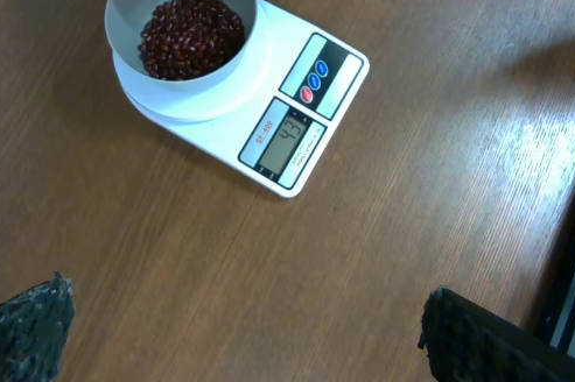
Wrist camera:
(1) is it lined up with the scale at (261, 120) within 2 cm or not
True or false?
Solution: False.
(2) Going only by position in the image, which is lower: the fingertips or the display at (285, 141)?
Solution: The fingertips.
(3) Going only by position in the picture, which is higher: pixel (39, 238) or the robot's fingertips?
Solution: Pixel (39, 238).
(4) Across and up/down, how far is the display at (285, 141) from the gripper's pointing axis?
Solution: Right 2.8 cm and down 5.2 cm.
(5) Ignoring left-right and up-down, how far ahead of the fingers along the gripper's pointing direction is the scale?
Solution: 25.4 cm.
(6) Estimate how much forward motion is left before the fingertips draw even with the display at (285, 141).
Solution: 24.5 cm.
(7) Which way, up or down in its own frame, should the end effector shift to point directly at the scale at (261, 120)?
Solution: Down.
